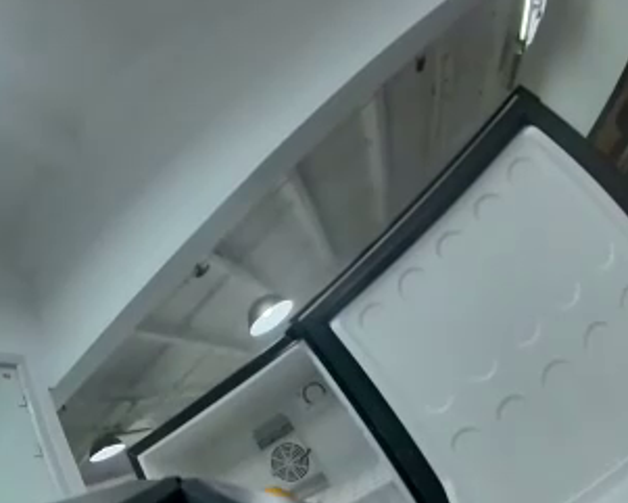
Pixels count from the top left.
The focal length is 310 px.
<question>the depth at the spot at pixel [343, 186]?</question>
<answer>536 centimetres</answer>
<question>Guess how far the spot at pixel [49, 405] is from the lens.</question>
<answer>127 centimetres</answer>
<question>Would you say the spot at pixel [401, 126] is behind the spot at pixel [286, 472], depth-wise, from the camera's view?</question>
<answer>Yes</answer>
<question>Hey, which is nearer the camera, the spot at pixel [69, 205] or the spot at pixel [88, 357]?</question>
<answer>The spot at pixel [88, 357]</answer>
<question>Find the distance between the spot at pixel [370, 145] and the camera.</question>
<answer>504 centimetres</answer>
<question>How far off is the spot at pixel [286, 472] from the spot at pixel [370, 145]?</question>
<answer>500 centimetres</answer>
<question>Can you estimate how far the spot at pixel [401, 126] is from the spot at pixel [49, 405]?</question>
<answer>553 centimetres</answer>
